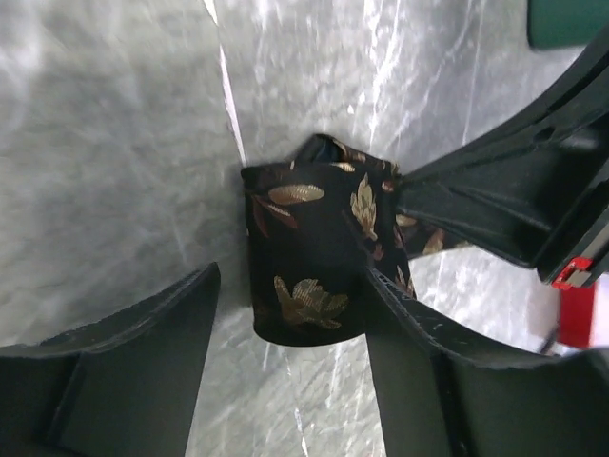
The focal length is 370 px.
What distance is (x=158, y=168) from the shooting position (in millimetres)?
134

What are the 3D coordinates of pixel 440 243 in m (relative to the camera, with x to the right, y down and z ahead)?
(0.092, 0.008, 0.249)

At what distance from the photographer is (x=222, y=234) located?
15.5 cm

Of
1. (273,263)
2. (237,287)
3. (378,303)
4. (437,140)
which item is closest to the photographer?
(378,303)

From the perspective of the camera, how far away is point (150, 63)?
126 millimetres

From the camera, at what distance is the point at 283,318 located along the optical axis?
0.144 metres

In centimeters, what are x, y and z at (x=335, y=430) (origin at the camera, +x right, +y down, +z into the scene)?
(2.0, 12.4, 23.0)

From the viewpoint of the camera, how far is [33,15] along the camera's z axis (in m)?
0.104

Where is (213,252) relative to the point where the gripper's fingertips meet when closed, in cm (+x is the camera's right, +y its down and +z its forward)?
(-3.1, -0.9, 0.5)

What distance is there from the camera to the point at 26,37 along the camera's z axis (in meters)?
0.104

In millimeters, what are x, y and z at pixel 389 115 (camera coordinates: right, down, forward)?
(50, -66, 213)

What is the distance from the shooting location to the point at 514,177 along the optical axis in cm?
16.9

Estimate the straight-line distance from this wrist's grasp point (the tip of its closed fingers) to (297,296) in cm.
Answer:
1.1

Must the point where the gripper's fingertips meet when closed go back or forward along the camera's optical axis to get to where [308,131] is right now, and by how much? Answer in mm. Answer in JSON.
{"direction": "forward", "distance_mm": 27}

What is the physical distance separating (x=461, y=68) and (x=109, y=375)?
27.4 centimetres

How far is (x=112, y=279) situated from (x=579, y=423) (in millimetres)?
133

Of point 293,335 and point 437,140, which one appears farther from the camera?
point 437,140

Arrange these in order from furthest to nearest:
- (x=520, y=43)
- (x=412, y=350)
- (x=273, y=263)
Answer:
1. (x=520, y=43)
2. (x=273, y=263)
3. (x=412, y=350)

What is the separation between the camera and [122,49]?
4.72 inches

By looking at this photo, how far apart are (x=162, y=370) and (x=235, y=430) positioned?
0.340 ft

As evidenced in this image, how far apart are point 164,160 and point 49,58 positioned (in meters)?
0.044

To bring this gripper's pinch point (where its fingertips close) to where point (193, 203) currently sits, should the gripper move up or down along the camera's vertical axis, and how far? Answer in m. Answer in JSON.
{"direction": "up", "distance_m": 0.028}

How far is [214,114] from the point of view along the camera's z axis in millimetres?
144

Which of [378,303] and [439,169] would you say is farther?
[439,169]

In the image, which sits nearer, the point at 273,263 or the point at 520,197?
the point at 273,263

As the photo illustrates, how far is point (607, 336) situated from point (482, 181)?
547 mm

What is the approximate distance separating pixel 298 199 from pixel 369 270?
3.8cm
